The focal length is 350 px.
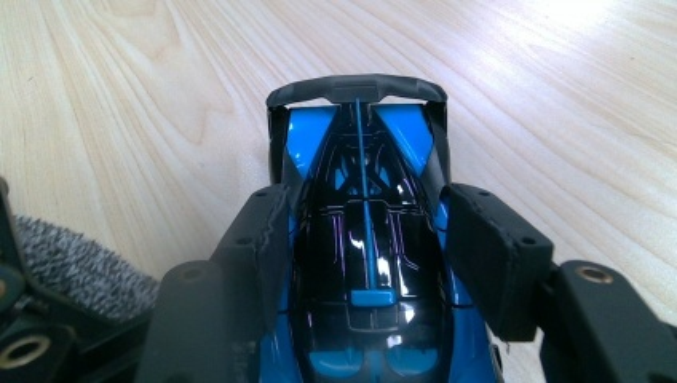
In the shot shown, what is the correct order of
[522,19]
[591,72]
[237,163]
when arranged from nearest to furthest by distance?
[237,163] < [591,72] < [522,19]

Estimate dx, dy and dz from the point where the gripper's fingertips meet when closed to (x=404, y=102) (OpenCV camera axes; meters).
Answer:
(0.015, -0.040, 0.011)

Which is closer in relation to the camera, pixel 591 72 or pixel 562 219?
pixel 562 219

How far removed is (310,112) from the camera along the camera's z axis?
0.12 meters

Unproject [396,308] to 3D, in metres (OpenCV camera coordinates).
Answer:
(0.014, 0.028, 0.082)

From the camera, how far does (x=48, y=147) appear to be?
6.76 inches

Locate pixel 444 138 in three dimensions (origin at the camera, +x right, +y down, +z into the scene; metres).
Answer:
(0.035, -0.018, 0.113)

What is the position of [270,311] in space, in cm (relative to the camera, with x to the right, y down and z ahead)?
(-1.4, 2.6, 7.4)

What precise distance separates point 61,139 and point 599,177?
25.2 cm

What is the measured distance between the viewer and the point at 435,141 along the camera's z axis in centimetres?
11.0

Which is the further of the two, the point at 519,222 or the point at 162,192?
the point at 162,192

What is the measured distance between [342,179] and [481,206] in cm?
3.9

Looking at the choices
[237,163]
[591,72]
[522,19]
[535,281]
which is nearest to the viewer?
[535,281]

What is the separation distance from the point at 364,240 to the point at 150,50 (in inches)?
7.87

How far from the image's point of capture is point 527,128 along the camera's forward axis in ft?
0.53

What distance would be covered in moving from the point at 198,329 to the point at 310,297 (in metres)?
0.04

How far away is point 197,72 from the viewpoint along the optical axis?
0.20 metres

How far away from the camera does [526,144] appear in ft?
0.51

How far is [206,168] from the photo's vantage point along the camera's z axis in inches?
6.24

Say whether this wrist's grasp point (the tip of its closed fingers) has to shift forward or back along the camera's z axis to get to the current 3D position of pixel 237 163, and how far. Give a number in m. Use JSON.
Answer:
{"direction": "forward", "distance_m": 0.047}

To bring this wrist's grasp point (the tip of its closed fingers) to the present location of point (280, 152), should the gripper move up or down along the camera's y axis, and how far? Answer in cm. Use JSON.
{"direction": "up", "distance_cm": 2.1}

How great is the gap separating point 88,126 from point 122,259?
0.09 metres

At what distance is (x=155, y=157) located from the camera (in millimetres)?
164

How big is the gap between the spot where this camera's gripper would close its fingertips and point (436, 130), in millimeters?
37

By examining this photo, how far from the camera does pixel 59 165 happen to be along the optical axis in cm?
16.5

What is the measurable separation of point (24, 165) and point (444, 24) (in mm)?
238

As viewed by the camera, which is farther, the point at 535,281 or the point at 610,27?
the point at 610,27
